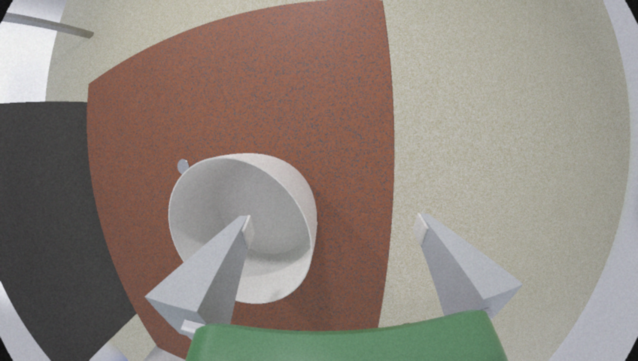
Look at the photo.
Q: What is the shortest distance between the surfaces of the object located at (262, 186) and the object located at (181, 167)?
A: ~52 mm
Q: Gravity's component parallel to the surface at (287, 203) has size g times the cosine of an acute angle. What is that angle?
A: ~90 deg
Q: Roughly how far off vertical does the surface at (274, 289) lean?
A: ~1 deg
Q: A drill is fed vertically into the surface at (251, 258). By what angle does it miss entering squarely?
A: ~81 deg
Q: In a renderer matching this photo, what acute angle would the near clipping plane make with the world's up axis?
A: ~78 deg
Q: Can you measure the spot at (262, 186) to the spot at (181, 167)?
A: ~122 mm
